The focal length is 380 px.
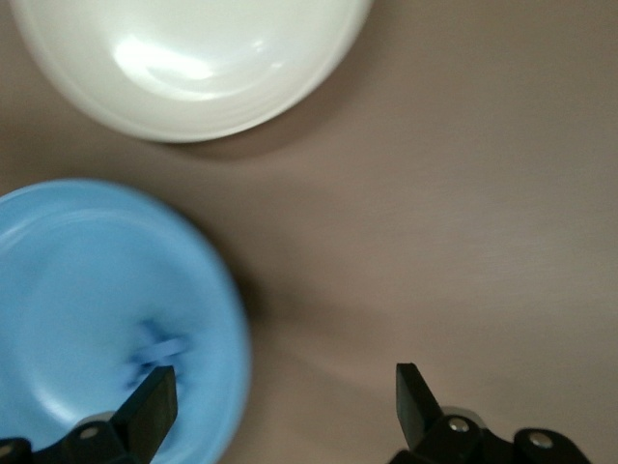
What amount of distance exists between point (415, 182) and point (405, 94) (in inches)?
2.07

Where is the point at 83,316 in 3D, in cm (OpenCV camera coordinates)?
(-15.1, 5.5, 24.6)

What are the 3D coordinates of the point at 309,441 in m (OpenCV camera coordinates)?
(-0.001, 0.131, 0.235)

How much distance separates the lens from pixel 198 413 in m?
0.232

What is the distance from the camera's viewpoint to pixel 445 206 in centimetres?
22.2

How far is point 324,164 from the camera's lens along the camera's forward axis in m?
0.227

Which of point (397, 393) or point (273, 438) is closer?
point (397, 393)

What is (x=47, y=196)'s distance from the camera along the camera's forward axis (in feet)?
0.763

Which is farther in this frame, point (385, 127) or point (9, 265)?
point (9, 265)

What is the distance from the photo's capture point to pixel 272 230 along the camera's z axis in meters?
0.231

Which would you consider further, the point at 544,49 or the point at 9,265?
the point at 9,265

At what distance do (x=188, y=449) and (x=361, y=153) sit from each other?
0.213m

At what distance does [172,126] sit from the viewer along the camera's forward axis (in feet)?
0.719

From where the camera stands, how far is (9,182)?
25.1 cm

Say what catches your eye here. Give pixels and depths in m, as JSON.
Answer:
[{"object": "cream plate", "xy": [193, 58], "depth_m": 0.236}, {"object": "blue plate", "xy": [88, 319], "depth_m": 0.246}]

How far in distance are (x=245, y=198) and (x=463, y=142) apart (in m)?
0.135

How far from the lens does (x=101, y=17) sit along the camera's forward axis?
0.233 m

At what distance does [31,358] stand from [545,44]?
378 mm
